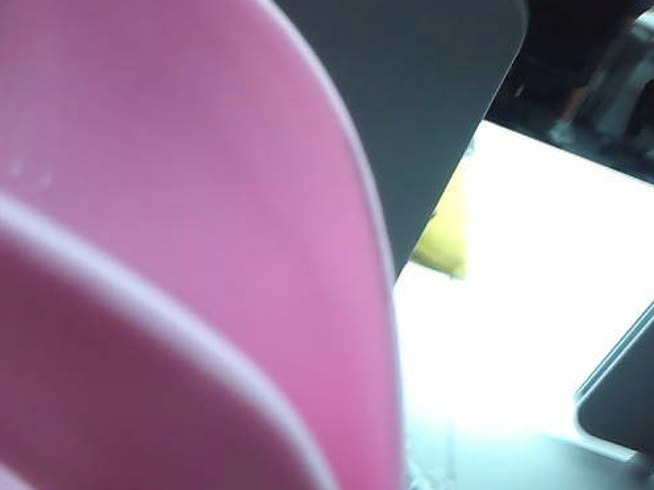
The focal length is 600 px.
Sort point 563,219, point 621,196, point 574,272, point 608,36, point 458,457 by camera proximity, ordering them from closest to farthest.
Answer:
point 458,457, point 574,272, point 563,219, point 621,196, point 608,36

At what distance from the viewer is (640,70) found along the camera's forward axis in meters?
3.81

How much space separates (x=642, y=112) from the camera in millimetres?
3588

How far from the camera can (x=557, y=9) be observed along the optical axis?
2876 millimetres

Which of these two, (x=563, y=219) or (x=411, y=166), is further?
(x=563, y=219)

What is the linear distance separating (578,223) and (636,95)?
3468 mm

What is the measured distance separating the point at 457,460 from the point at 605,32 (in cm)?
290.7

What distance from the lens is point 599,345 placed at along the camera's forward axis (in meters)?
0.71

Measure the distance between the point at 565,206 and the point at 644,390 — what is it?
53.7 cm

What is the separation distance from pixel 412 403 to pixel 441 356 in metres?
0.08

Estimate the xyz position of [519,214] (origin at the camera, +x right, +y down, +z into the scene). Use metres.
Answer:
(0.300, -0.048, 0.921)

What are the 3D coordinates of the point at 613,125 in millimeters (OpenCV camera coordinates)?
(1968, -817, 4010)

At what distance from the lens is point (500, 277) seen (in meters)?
0.76

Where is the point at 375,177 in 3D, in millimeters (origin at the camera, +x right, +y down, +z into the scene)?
(35, -49, 431)

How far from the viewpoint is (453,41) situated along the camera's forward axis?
372 mm

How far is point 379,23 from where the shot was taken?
37.1 centimetres

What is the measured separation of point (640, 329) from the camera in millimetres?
488

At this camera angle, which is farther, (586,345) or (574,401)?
(586,345)

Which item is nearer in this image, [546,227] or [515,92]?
[546,227]

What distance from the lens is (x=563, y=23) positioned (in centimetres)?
289.8

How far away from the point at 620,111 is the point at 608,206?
3364 millimetres

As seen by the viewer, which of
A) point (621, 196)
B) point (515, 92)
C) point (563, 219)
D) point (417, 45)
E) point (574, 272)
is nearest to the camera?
point (417, 45)

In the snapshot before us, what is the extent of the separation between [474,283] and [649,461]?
0.26 metres
